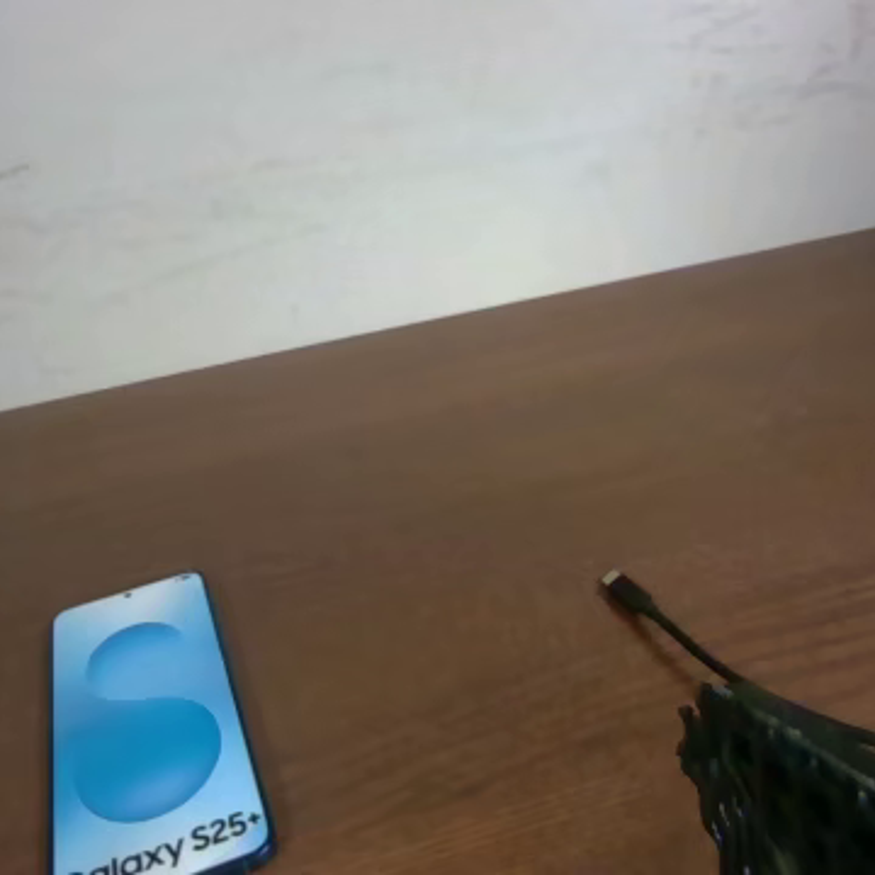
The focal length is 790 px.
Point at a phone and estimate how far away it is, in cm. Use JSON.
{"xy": [159, 798], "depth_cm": 28.4}
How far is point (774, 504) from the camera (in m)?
0.397
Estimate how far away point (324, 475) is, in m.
0.476
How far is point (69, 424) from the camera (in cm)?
57.8
